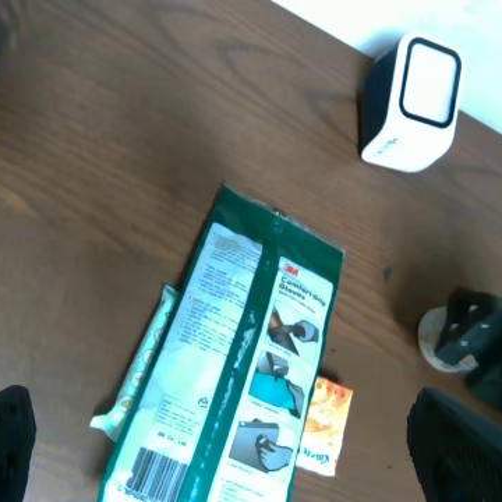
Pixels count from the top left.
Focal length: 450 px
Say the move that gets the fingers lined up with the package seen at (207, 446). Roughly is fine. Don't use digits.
one centimetre left, then twenty centimetres down
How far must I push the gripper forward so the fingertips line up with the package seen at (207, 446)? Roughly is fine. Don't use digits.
sixteen centimetres
